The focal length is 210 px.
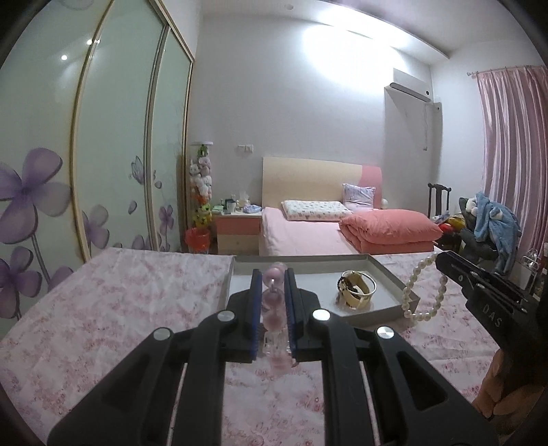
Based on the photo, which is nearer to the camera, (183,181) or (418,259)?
(418,259)

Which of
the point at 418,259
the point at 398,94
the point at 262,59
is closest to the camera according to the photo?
the point at 418,259

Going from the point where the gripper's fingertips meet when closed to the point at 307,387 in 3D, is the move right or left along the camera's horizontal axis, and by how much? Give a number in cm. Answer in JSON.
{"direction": "right", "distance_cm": 3.9}

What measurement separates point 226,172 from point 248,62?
1.36 meters

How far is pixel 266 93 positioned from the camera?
2.04m

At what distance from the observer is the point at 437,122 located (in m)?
2.24

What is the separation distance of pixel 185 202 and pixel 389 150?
260.6 cm

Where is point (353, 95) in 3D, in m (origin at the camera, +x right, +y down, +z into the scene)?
(0.991, -1.583, 2.118)

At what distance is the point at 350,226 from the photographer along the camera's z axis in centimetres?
153.9

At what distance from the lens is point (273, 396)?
17.3cm

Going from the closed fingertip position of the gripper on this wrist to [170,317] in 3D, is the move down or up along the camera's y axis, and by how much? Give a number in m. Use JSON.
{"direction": "down", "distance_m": 0.113}

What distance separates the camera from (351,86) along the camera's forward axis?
2.08 meters

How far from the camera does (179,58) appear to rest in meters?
1.46

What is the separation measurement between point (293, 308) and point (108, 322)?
33.2 cm

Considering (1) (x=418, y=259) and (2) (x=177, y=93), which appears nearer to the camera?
(1) (x=418, y=259)

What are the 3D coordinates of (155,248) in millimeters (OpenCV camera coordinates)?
(-950, 195, 1499)

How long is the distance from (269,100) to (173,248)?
6.165ft

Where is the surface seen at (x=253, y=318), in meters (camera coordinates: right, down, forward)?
(-0.008, 0.037, 0.078)

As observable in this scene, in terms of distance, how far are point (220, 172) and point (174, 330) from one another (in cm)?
214.8

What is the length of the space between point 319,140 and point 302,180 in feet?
1.70

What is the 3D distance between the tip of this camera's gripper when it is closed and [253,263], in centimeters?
32.1

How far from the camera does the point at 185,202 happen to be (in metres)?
2.18

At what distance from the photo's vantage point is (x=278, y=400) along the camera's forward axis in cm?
16.7

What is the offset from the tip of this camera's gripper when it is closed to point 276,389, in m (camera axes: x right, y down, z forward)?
(0.004, 0.150, 0.051)

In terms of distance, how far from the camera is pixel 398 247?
124.2cm

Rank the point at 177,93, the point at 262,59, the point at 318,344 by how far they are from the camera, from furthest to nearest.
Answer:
the point at 262,59, the point at 177,93, the point at 318,344

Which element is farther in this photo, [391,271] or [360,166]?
[360,166]
